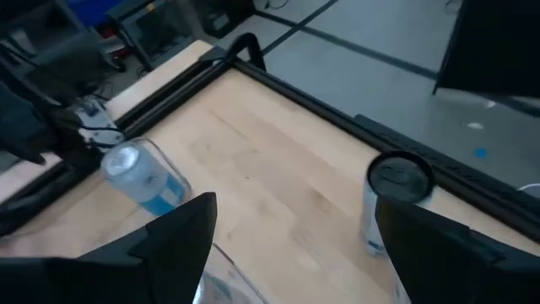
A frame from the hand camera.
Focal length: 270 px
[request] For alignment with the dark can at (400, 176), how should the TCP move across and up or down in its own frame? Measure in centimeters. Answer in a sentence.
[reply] It's 9.8 centimetres to the right and 4.3 centimetres down in the gripper's frame.
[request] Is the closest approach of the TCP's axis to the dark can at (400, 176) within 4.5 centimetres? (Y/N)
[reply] N
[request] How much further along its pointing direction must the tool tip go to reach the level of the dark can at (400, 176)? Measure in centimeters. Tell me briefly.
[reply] 11.3 centimetres ahead.
